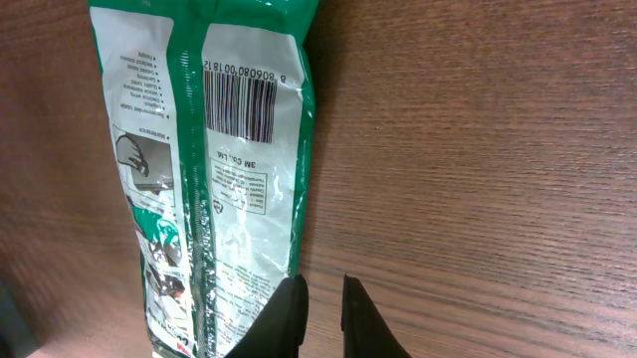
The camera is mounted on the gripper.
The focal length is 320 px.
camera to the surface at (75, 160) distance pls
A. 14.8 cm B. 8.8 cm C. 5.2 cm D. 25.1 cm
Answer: D
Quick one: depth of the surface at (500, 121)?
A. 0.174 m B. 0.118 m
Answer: B
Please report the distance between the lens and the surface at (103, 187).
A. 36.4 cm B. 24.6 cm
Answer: B
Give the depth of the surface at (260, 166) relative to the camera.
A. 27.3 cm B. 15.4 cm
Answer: B
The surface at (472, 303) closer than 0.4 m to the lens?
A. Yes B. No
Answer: A
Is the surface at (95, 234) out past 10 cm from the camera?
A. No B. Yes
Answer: B
